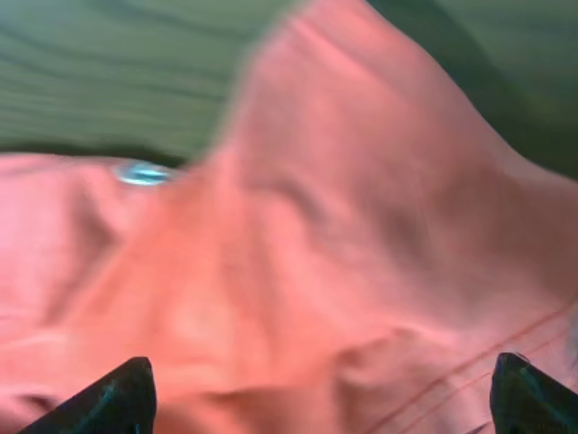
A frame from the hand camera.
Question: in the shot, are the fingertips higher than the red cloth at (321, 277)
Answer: No.

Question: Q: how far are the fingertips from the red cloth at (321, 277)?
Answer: The gap is 70 millimeters.

